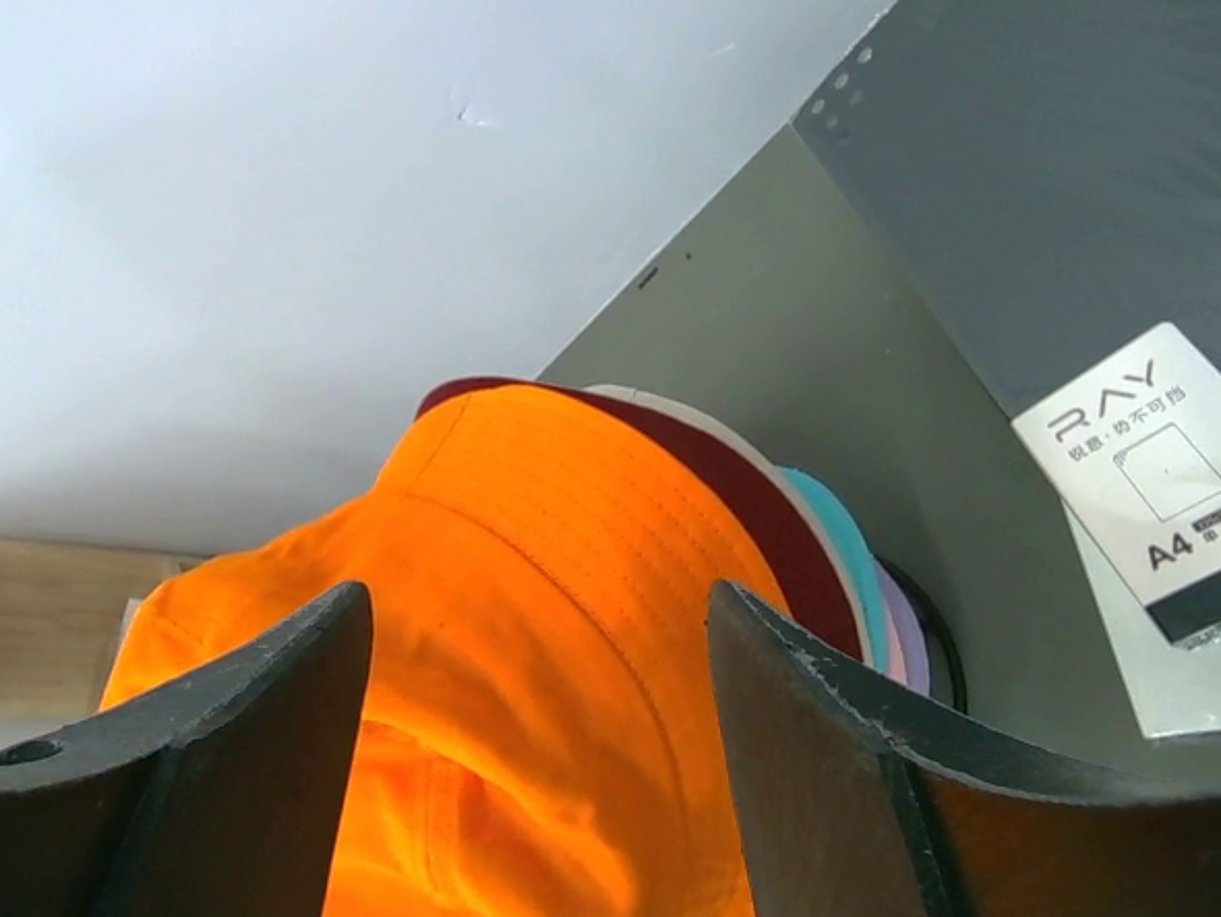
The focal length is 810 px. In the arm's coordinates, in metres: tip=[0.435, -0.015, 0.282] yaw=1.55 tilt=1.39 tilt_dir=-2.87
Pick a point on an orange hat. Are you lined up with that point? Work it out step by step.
Orange hat: at (539, 826)
Where the gripper would land if lowered straight down: (1136, 685)
Gap right in the image ≈ -0.064 m
Gap up in the image ≈ -0.042 m
Image right, in the arm's axes = (cos(yaw), sin(yaw)) = (cos(1.55), sin(1.55)) = (0.021, 1.000)
Image up, in the arm's axes = (-sin(yaw), cos(yaw)) = (-1.000, 0.021)
Move = gap right × image right + gap up × image up = -0.064 × (0.021, 1.000) + (-0.042) × (-1.000, 0.021) = (0.041, -0.065) m
Target = tip + move = (0.435, -0.015) + (0.041, -0.065) = (0.476, -0.080) m
Length of the move = √(0.041² + (-0.065)²) = 0.077 m
Lined up (within 0.02 m)? 0.077 ≥ 0.02, so no
